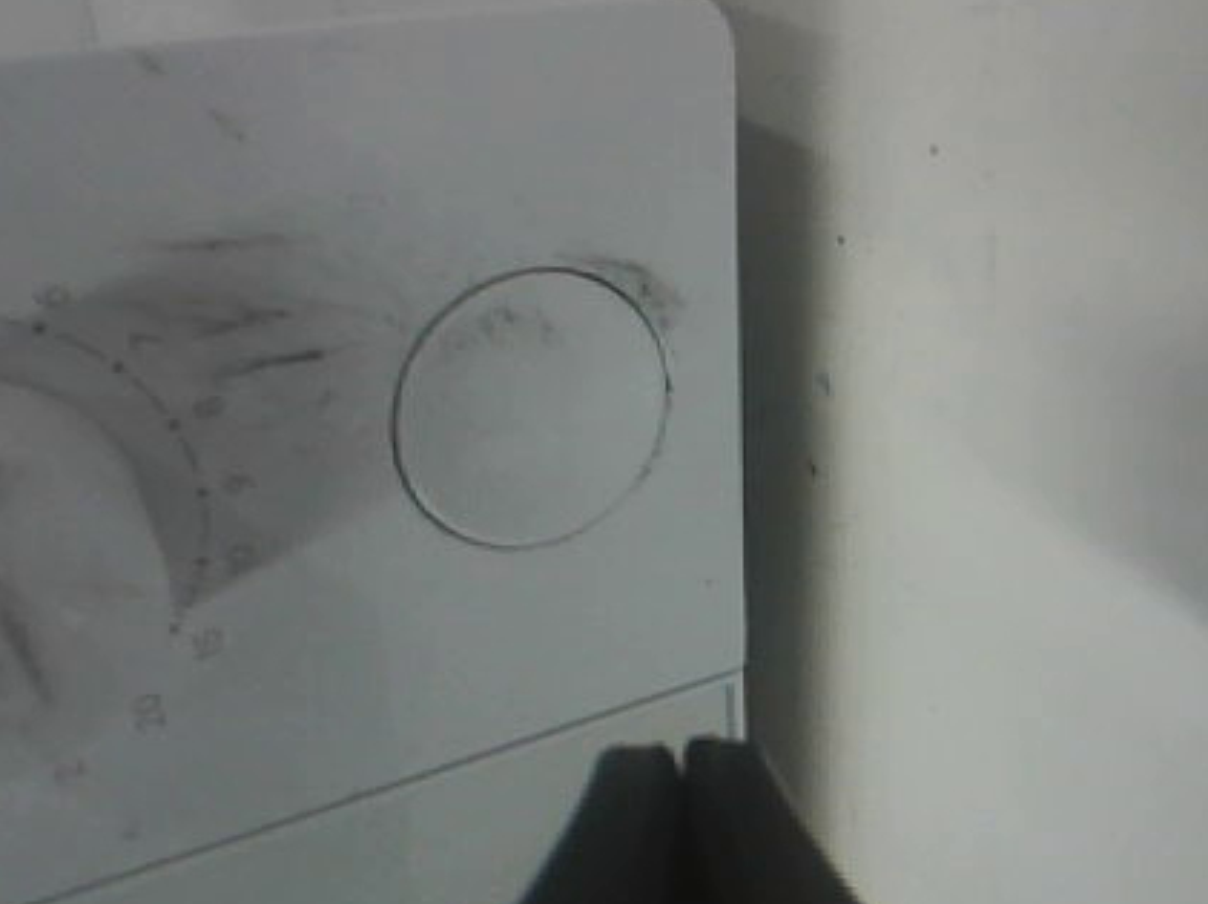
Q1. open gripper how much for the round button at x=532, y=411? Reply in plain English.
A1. roughly 35 millimeters

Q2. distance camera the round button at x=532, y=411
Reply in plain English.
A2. That's 171 millimeters.

